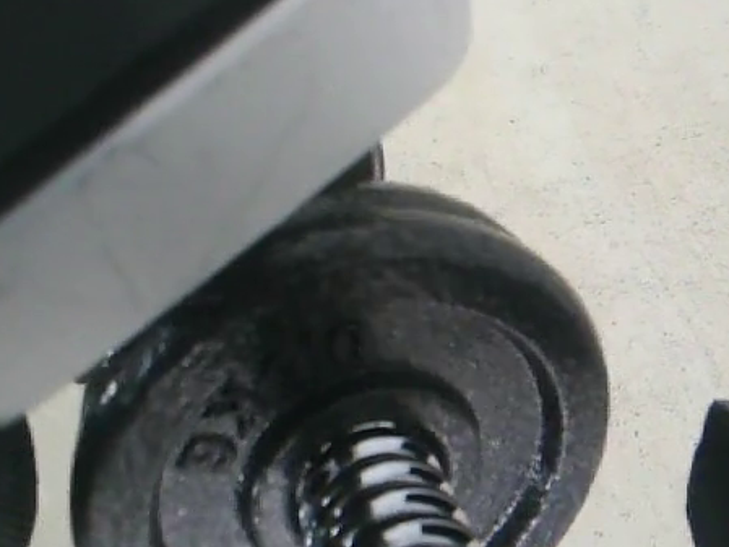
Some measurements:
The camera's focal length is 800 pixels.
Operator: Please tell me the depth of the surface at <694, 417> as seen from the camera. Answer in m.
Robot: ~0.281 m.
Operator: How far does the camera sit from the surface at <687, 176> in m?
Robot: ~0.324 m.
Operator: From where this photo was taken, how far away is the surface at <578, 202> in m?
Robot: ~0.330 m.
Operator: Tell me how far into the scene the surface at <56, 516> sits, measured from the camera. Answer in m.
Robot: ~0.318 m.
